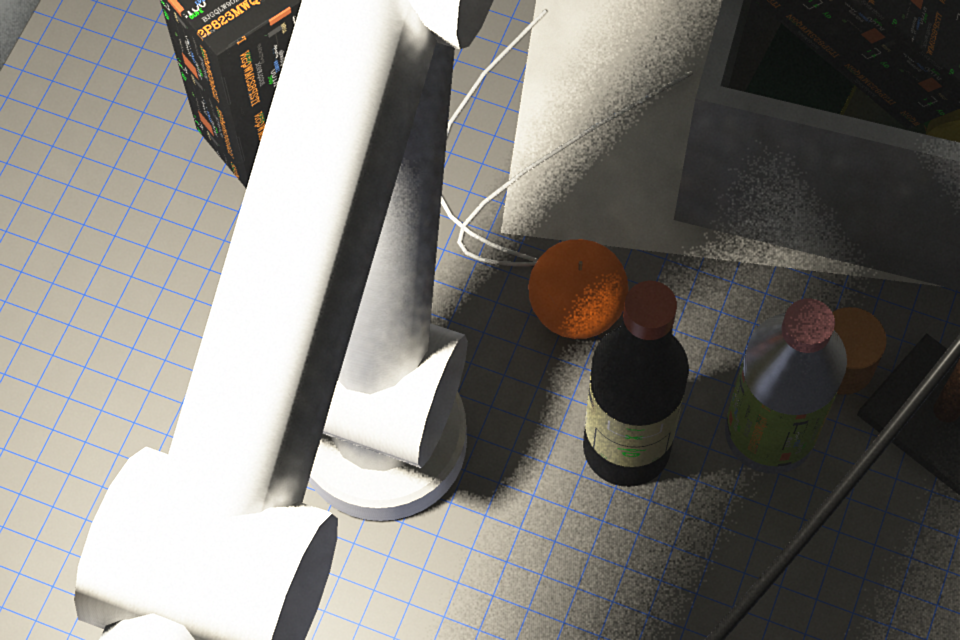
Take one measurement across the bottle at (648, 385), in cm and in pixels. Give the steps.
True size ≈ 5.9 cm
Edge pixels: (590, 374), (684, 392)
Apparent size = √((684 - 590)² + (392 - 374)²) = 96 px
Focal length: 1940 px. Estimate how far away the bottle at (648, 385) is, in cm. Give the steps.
Distance from the camera = focal length · true size / apparent size = 1940 · 5.9 / 96 = 119.2 cm
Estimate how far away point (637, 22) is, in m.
1.461
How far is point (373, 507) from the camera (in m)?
1.274
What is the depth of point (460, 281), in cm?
137.5
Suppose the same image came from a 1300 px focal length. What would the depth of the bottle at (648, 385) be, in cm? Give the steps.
Distance from the camera = focal length · true size / apparent size = 1300 · 5.9 / 96 = 79.9 cm
